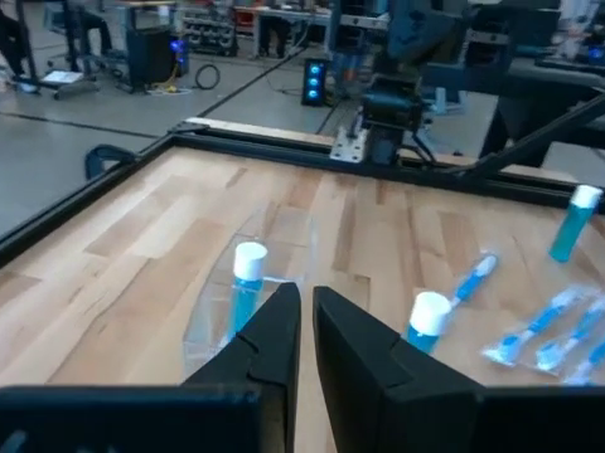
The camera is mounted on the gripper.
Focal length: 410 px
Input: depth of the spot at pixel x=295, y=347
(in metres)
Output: Roughly 0.075 metres.
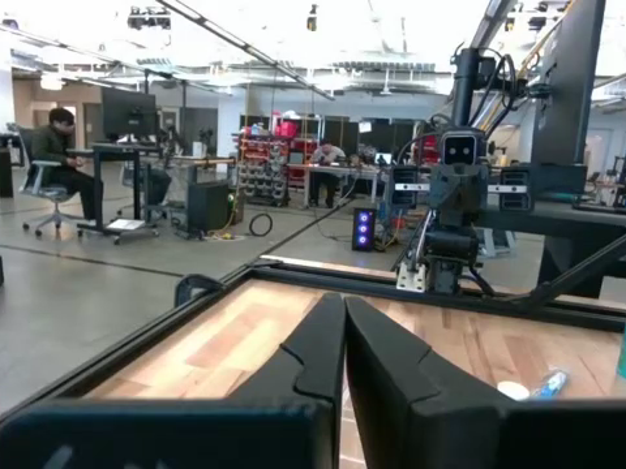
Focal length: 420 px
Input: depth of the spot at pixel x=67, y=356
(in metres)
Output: Roughly 1.734 metres.
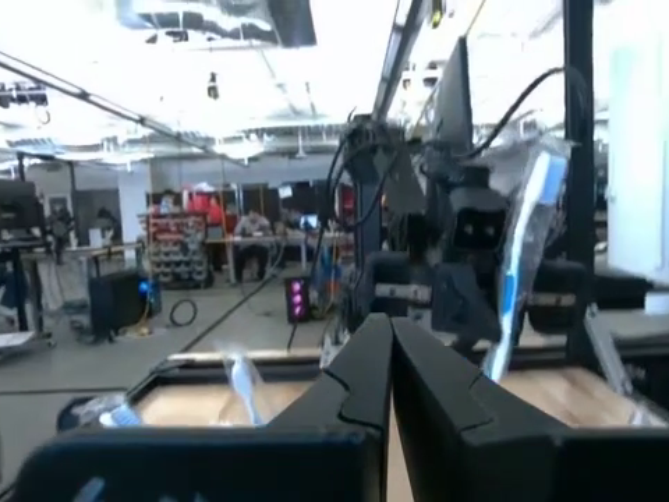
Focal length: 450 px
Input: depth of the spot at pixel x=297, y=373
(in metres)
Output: Roughly 0.617 metres.
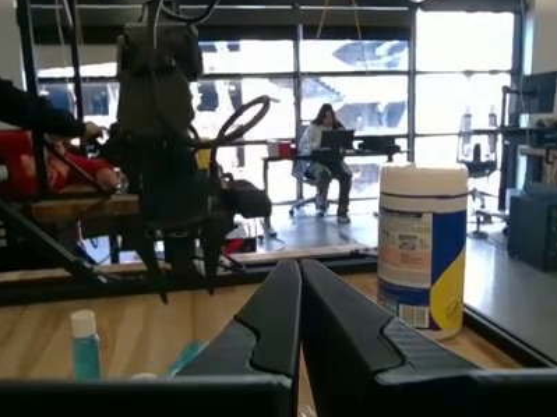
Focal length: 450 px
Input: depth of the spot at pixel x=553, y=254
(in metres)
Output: Roughly 3.141 metres.
